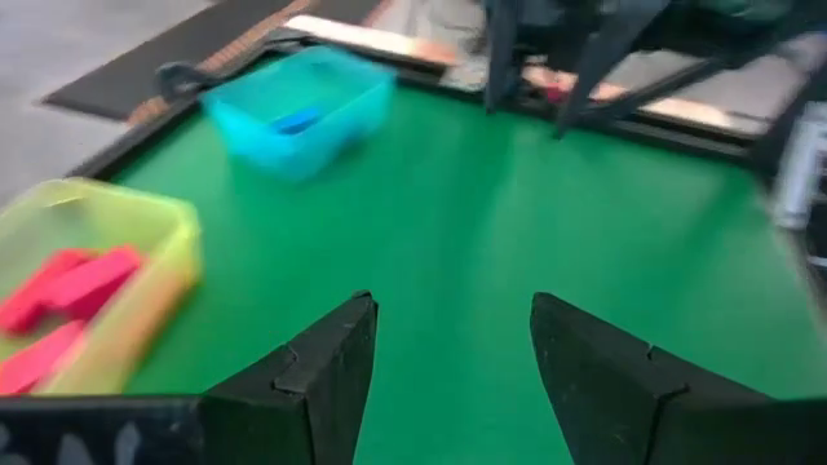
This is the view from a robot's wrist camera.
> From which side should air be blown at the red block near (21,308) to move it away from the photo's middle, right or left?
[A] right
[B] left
[A]
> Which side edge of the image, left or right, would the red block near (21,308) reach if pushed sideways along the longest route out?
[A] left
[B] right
[B]
